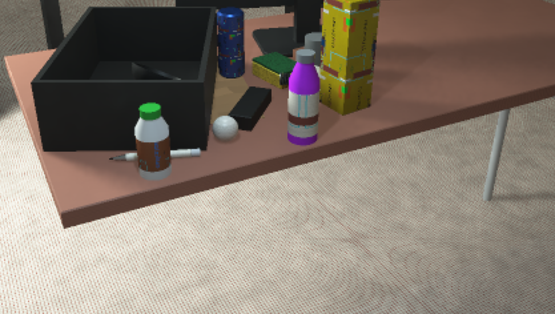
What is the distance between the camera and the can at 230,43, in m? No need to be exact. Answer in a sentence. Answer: The distance from the camera to the can at 230,43 is 1.2 m.
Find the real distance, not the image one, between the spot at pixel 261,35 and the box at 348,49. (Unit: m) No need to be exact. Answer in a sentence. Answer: The actual distance between the spot at pixel 261,35 and the box at 348,49 is close to 0.4 m.
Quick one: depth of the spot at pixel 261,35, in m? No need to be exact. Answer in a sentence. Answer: From the lens, the spot at pixel 261,35 is about 1.4 m away.
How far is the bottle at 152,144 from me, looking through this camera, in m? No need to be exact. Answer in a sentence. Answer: Relative to the camera, the bottle at 152,144 sits at a depth of 0.9 m.
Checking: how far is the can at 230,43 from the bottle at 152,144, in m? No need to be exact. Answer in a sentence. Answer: Going straight from the can at 230,43 to the bottle at 152,144 covers 0.4 m.
